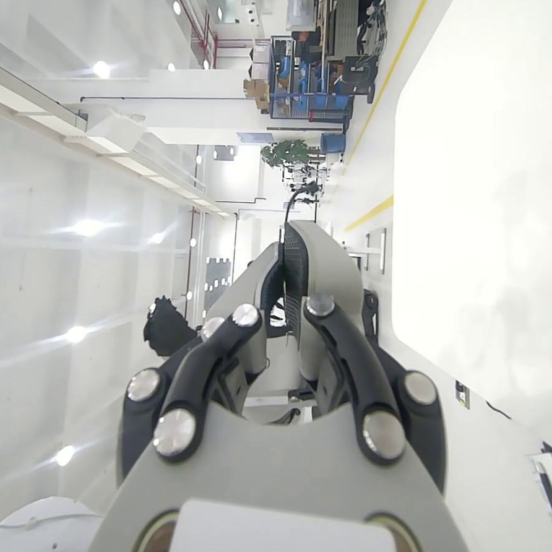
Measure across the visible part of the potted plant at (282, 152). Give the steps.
Real span ≈ 112.1 cm
Edges: (261, 156), (310, 149)
Apparent span = sqrt((310 - 261)^2 + (156 - 149)^2) = 49 px
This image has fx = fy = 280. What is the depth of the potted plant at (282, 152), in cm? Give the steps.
Depth = focal length * real span / apparent span = 280 * 112.1 / 49 = 640.6 cm
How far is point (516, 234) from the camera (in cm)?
28.6
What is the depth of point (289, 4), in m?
3.777
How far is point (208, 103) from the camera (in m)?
5.335
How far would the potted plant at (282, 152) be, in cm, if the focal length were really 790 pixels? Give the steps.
Depth = focal length * real span / apparent span = 790 * 112.1 / 49 = 1807.3 cm
